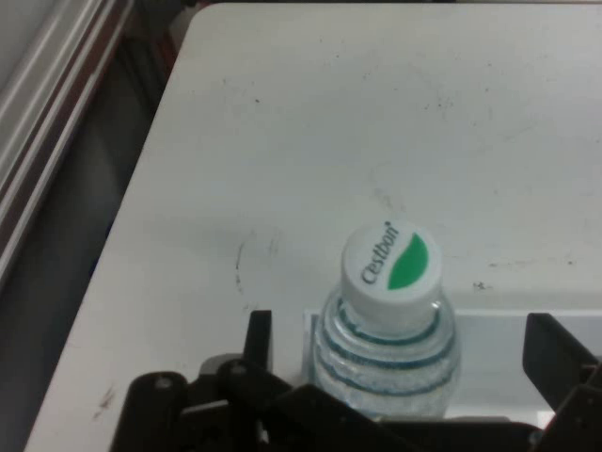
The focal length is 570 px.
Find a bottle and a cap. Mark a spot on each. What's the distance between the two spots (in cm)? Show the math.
Bottle: pixel (386, 355), depth ≈ 20.7 cm
Cap: pixel (391, 258), depth ≈ 18.0 cm
Gap across the image ≈ 3.7 cm
Depth gap = 20.7 − 18.0 = 2.7 cm
Total distance = √(gap across the image² + depth gap²) = √(3.7² + 2.7²) = 4.6 cm
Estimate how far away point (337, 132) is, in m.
0.474
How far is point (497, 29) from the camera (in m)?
0.530
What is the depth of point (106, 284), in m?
0.407
